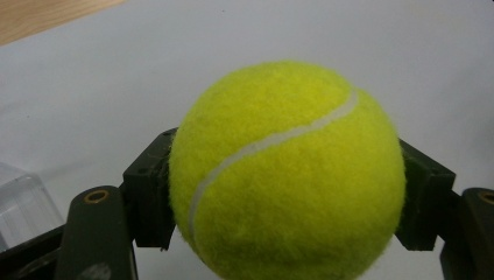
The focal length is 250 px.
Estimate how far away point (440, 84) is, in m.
0.292
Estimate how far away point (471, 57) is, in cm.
31.5
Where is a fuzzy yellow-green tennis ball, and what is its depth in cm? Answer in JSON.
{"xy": [287, 175], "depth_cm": 5.5}
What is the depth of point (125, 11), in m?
0.241
